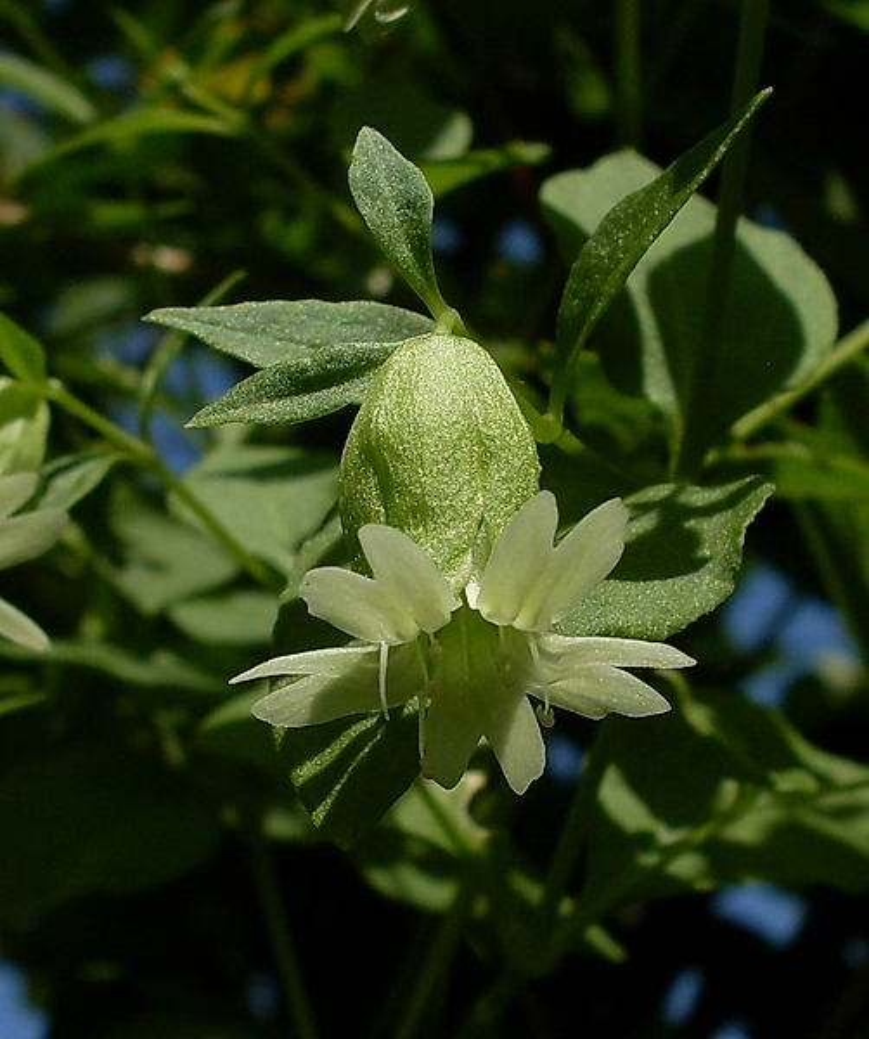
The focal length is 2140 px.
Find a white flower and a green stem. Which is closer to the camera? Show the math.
White flower: at (471, 645), depth ≈ 9.4 cm
Green stem: at (165, 478), depth ≈ 12.3 cm
Depths: 9.4 < 12.3
Answer: white flower
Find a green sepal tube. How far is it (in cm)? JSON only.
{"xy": [440, 454], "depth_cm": 9.2}
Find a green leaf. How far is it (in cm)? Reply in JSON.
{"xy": [629, 243], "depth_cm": 9.7}
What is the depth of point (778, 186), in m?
0.166
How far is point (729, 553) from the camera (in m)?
0.094
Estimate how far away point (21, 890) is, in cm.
13.6
